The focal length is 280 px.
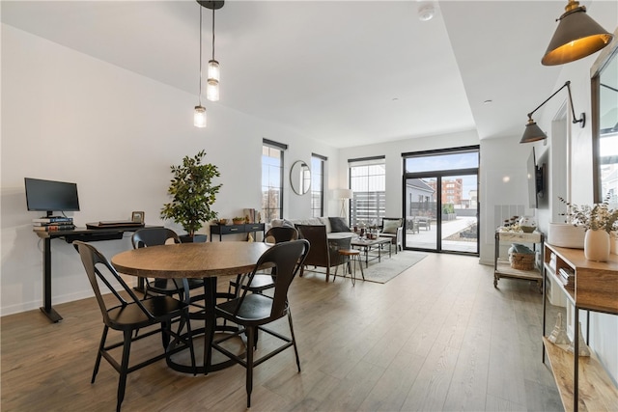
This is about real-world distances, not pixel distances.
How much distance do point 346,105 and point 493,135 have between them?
311 centimetres

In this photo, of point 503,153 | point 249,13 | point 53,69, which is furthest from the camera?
point 503,153

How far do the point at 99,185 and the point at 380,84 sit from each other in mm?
3970

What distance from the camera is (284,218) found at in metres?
6.30

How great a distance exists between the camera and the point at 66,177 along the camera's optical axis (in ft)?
10.5

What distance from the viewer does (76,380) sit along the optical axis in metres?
1.80

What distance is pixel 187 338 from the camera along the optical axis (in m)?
2.01

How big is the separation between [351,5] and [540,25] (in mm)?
1484

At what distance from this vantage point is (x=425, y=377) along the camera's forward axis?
6.08 feet

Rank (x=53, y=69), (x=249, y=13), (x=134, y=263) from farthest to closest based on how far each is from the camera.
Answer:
(x=53, y=69) → (x=249, y=13) → (x=134, y=263)

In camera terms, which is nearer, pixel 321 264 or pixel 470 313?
pixel 470 313

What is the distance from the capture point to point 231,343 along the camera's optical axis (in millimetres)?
2299

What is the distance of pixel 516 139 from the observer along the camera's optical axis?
18.2ft

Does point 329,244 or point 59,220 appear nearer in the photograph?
point 59,220

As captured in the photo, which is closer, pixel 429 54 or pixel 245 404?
pixel 245 404

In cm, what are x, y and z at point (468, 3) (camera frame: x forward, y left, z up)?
(194, -111, 141)

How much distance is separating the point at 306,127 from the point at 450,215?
13.3 feet

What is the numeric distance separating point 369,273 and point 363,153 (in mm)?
4260

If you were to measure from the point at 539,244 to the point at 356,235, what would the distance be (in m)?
3.12

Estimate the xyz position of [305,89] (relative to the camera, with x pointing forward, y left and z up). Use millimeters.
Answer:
(4215, 51, 1770)

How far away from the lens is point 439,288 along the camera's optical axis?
12.8ft

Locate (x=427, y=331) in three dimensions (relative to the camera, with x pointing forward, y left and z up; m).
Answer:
(2.54, -1.08, -1.14)

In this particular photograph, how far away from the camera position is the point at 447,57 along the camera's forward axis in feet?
10.6
